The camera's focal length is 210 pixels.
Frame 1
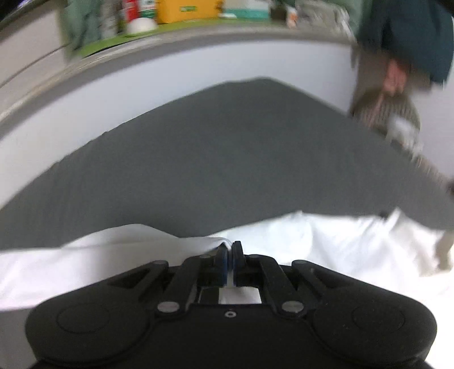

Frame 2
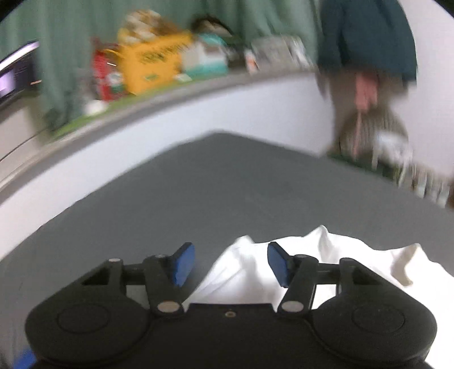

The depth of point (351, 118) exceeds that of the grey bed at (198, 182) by 0.785 meters.
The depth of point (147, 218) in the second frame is 0.327 meters.
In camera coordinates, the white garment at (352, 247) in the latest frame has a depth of 0.207 meters.
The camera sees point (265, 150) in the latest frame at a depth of 0.459 meters.
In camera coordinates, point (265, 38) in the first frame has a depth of 0.503 meters.
